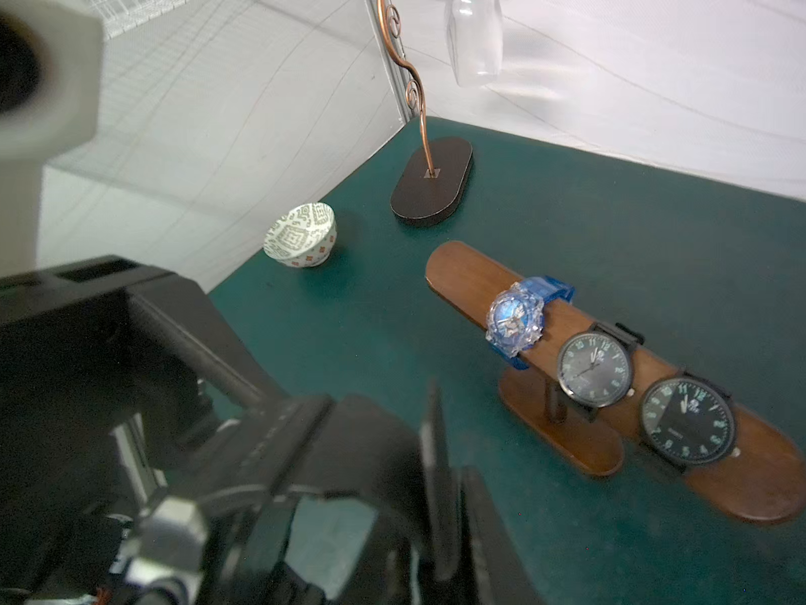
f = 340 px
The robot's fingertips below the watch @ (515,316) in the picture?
Yes.
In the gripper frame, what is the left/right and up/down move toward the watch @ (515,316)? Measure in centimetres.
Right 5.3 centimetres, down 2.0 centimetres.
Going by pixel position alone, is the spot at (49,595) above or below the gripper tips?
Below.
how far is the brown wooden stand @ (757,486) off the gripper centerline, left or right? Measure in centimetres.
Right 14.9 centimetres.
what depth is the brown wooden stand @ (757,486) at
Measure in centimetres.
15.5 centimetres.
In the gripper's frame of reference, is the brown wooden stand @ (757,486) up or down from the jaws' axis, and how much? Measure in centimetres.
Down 5.5 centimetres.
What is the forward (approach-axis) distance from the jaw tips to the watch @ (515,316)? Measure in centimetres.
12.5 centimetres.
